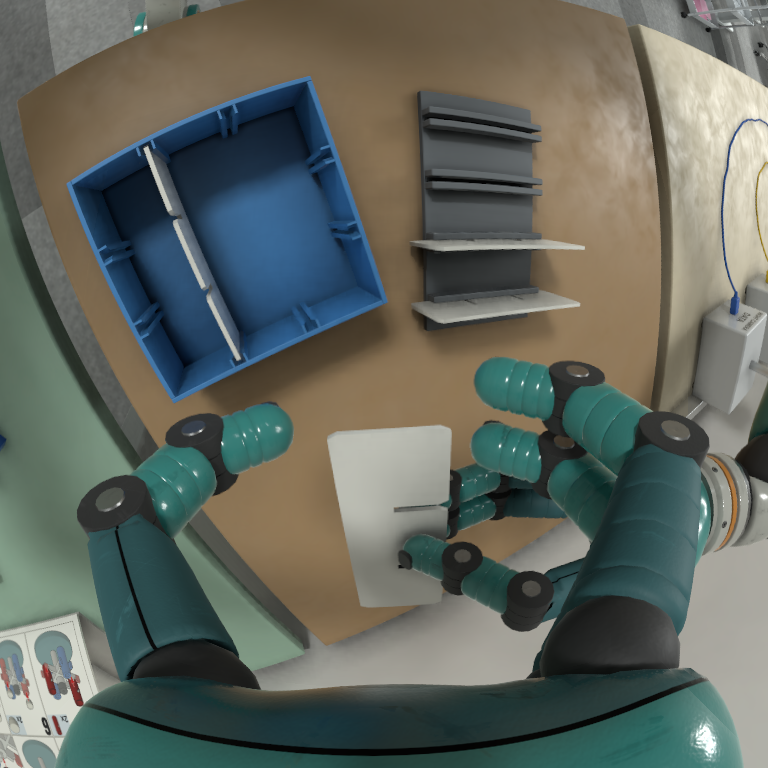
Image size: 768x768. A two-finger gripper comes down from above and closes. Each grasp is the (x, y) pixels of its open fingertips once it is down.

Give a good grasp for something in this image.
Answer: [[482, 103], [483, 148]]

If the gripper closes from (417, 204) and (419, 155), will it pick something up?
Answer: No

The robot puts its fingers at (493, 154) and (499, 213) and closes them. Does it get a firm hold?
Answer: Yes

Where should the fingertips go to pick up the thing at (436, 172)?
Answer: [[484, 159], [485, 206]]

